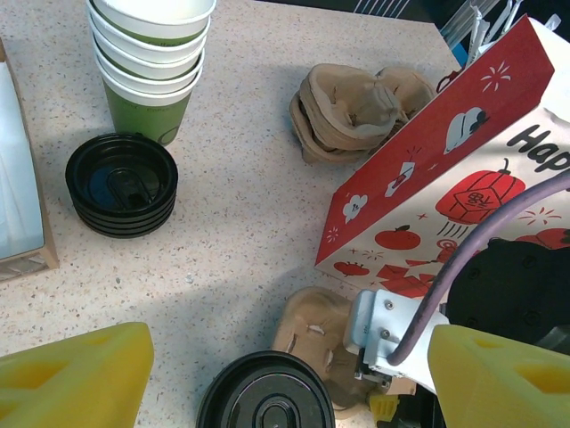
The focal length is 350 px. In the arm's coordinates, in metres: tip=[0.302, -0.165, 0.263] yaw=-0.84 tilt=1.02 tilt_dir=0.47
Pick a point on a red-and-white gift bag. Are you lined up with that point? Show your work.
Red-and-white gift bag: at (492, 137)
Spot straight below the gripper: (177, 378)
Offset right in the picture: about 0.135 m
Offset up in the picture: about 0.125 m
Picture right, in the arm's axes = (cos(yaw), sin(yaw)) = (cos(-0.84), sin(-0.84)) = (0.667, -0.745)
Picture up, in the arm's axes = (-sin(yaw), cos(yaw)) = (0.745, 0.667)
Move = offset right * picture right + offset up * picture up = 0.135 * (0.667, -0.745) + 0.125 * (0.745, 0.667) = (0.183, -0.017) m
Goal = tip + move = (0.302, -0.165) + (0.183, -0.017) = (0.485, -0.182) m
Distance to move = sqrt(0.183^2 + (-0.017)^2) = 0.184 m
Lined up (within 0.02 m)? 0.184 >= 0.02, so no
